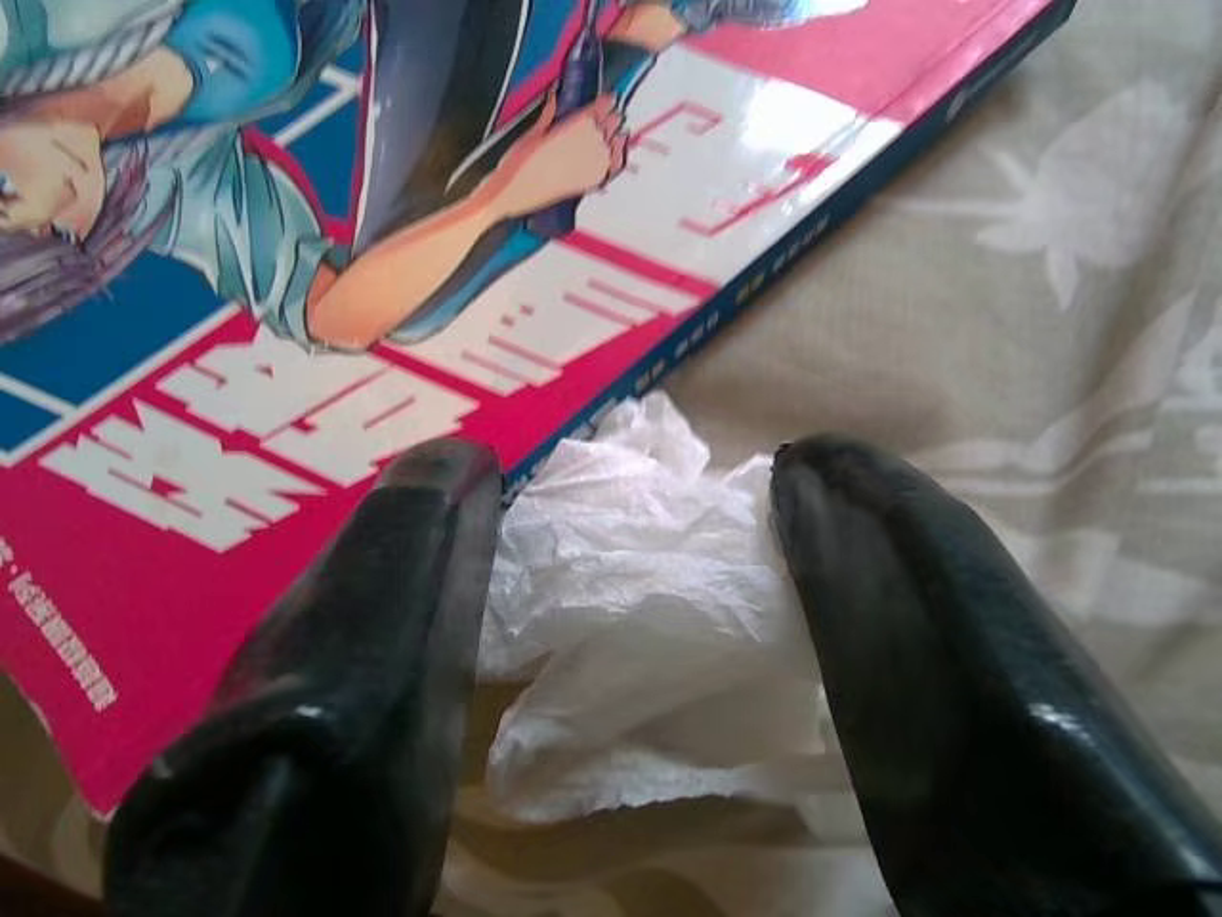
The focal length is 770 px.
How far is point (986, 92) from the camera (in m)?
0.137
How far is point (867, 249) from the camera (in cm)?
12.8
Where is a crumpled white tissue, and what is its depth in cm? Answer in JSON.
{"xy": [631, 633], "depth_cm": 10.1}
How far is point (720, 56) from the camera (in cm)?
13.0
